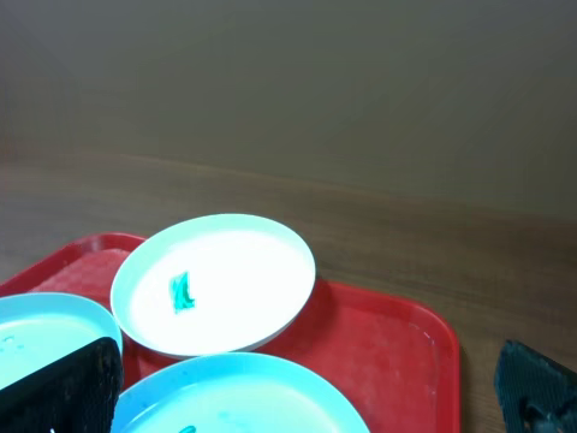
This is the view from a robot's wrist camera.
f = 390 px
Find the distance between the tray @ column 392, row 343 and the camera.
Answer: 33.1 centimeters
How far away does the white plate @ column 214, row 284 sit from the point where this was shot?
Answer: 39.1 centimeters
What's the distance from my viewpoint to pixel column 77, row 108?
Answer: 74.6 centimeters
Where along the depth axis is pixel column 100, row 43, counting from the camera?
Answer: 66.8 centimeters
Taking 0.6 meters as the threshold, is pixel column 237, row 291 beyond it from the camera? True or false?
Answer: false
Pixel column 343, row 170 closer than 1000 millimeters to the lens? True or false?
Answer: true
